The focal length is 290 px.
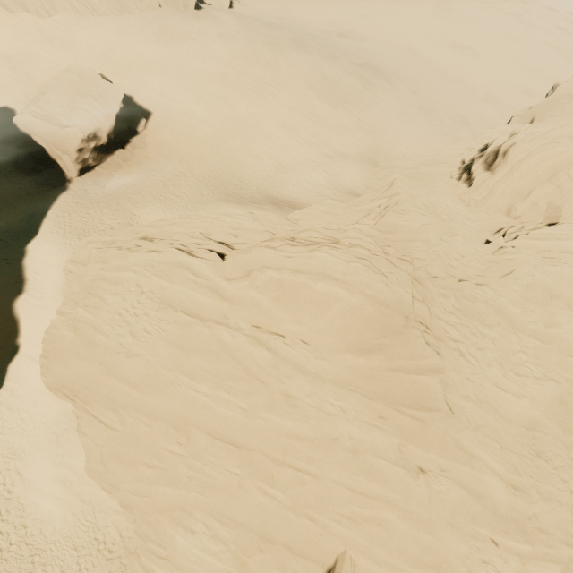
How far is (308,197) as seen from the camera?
32.7m

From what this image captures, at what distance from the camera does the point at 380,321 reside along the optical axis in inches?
445

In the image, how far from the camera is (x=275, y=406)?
12641 mm

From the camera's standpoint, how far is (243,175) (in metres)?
33.1

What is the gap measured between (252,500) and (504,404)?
12.2 meters

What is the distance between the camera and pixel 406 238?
55.4ft

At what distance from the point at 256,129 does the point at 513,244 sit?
99.7 ft

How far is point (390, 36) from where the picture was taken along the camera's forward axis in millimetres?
79625

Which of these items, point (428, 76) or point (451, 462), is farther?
point (428, 76)

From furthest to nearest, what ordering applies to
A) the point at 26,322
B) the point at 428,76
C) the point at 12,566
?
the point at 428,76 → the point at 26,322 → the point at 12,566

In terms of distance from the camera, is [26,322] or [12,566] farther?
[26,322]

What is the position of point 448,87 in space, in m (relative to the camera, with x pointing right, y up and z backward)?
(36.66, 45.20, -65.00)

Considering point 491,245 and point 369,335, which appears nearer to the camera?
point 369,335

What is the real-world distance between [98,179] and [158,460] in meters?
27.9

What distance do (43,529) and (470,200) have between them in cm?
3741

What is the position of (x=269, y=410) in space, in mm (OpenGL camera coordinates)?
(-771, -5478, -12656)

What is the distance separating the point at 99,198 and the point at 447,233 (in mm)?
30814

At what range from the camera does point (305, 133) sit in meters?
37.6

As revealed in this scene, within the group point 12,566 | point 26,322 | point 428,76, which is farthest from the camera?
point 428,76

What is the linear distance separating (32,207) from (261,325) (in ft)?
91.6

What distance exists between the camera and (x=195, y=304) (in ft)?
45.4

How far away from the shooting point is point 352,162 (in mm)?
37781

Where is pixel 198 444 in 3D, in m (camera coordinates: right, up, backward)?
(-4.04, -7.25, -13.14)
